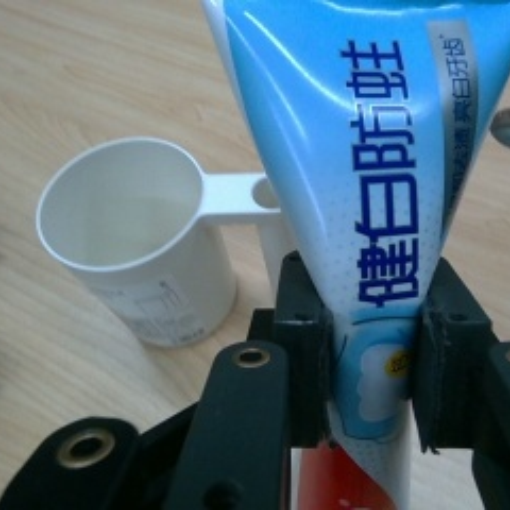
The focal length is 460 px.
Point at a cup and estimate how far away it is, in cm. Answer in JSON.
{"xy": [134, 209], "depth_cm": 25.3}
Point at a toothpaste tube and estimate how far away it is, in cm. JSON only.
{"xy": [368, 79], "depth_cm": 7.2}
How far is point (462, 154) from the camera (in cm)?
7.6
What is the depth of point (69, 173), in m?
0.216
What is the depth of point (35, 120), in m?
0.374
